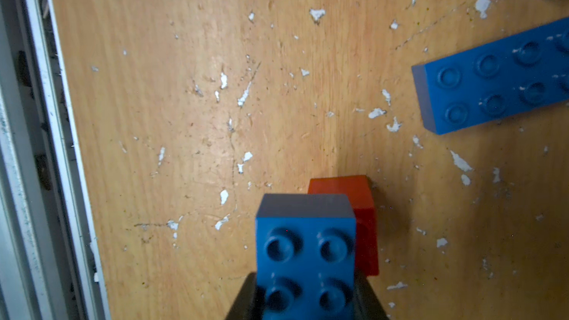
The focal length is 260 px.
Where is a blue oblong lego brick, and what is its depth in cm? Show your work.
Position in the image: (517, 74)
Endpoints: (495, 41), (517, 113)
Size in the image = √((517 - 495)² + (113 - 41)²) = 75 px
Actual size ≈ 3.1 cm
Distance = focal length × actual size / size in the image = 260 × 3.1 / 75 = 10.7 cm
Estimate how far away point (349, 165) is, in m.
0.147
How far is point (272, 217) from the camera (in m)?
0.080
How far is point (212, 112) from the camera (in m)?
0.151
